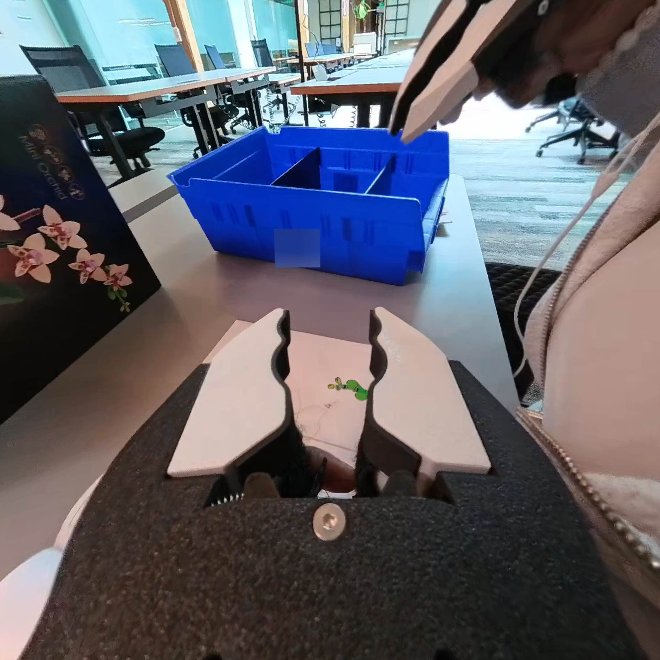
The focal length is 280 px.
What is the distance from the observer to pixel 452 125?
12.574ft

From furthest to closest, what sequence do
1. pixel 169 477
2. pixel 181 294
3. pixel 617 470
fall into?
pixel 181 294, pixel 617 470, pixel 169 477

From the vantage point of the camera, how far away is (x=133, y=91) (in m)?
1.825

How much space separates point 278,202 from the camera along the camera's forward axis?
281 mm

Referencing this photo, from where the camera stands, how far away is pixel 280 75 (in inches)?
144.21

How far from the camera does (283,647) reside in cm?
3.7

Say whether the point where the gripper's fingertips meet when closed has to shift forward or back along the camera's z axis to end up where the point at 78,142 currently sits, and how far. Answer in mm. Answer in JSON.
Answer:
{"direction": "forward", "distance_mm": 85}

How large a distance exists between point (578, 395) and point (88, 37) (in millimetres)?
6175

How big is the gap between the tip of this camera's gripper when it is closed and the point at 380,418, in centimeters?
7.9

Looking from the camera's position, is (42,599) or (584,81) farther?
(584,81)

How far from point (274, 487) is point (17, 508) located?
0.228m

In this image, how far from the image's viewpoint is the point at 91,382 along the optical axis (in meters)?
0.238

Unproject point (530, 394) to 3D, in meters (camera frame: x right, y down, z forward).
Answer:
(0.173, 0.055, 0.239)

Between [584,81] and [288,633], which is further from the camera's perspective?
[584,81]

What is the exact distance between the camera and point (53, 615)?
0.043m

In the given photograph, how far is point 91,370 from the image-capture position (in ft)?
0.813

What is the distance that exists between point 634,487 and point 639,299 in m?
0.085

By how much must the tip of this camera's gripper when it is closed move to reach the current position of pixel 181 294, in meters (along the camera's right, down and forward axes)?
(-0.174, -0.033, 0.180)

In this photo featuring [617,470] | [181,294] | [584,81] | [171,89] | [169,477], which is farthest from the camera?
[171,89]

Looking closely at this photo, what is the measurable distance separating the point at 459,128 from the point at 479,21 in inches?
184.58

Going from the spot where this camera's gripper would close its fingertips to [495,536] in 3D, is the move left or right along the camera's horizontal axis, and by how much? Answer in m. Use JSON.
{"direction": "right", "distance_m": 0.028}

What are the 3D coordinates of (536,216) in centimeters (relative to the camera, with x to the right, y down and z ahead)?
(142.8, -79.0, 191.9)

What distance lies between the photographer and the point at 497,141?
3284 millimetres

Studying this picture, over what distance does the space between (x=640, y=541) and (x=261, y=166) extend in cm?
53.3

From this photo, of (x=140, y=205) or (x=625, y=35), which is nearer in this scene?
(x=625, y=35)

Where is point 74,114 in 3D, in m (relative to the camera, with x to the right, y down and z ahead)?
(-1.854, -1.564, 2.011)

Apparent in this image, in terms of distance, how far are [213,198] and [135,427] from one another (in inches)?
9.54
